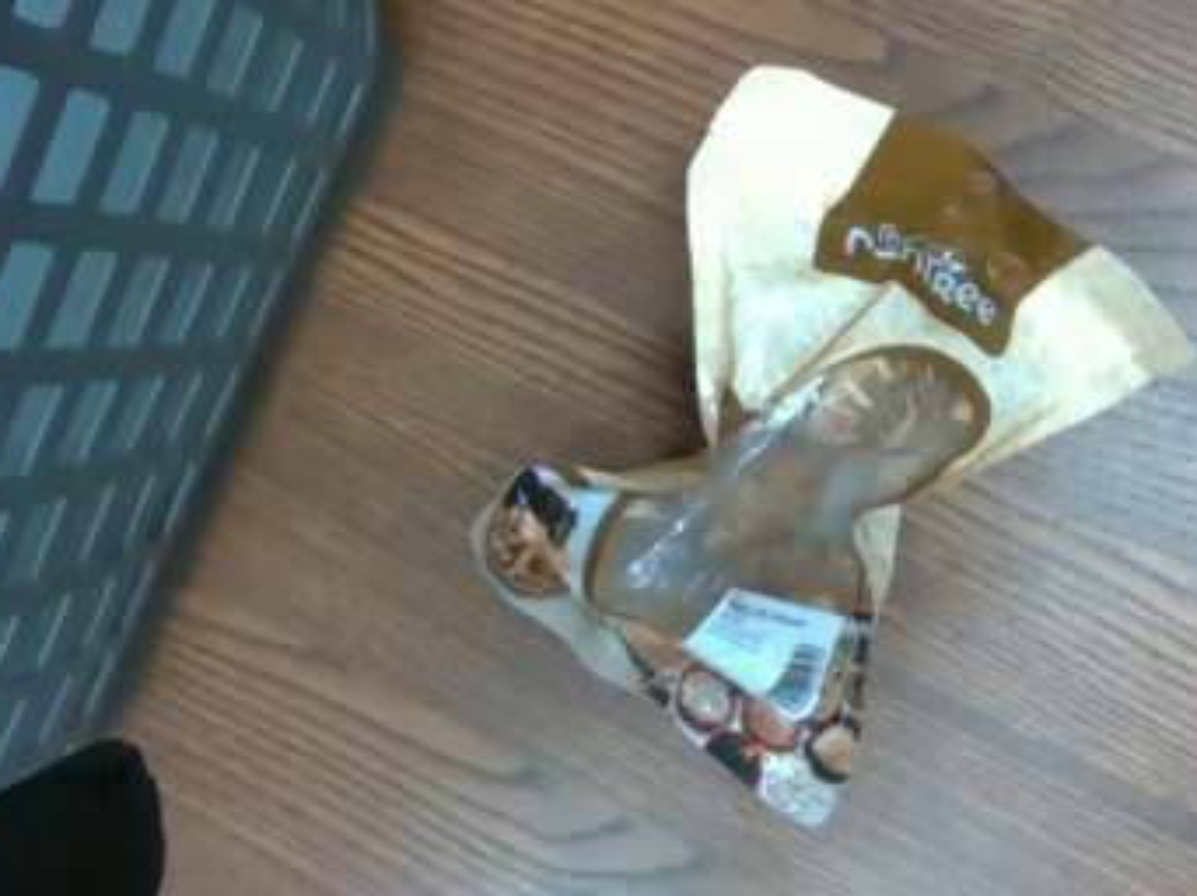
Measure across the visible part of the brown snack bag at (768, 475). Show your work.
Physical size ≈ 19.4 cm
Opposite edges: (609, 682), (1000, 175)
Size in the image = √((1000 − 609)² + (682 − 175)²) = 640 px
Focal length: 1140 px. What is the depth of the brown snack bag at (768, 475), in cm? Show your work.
Distance = focal length × physical size / size in the image = 1140 × 19.4 / 640 = 34.6 cm
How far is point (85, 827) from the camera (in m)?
0.09
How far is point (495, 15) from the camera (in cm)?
40.6
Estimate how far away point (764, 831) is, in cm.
39.8
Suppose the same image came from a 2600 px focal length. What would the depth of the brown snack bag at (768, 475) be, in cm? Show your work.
Distance = focal length × physical size / size in the image = 2600 × 19.4 / 640 = 78.8 cm
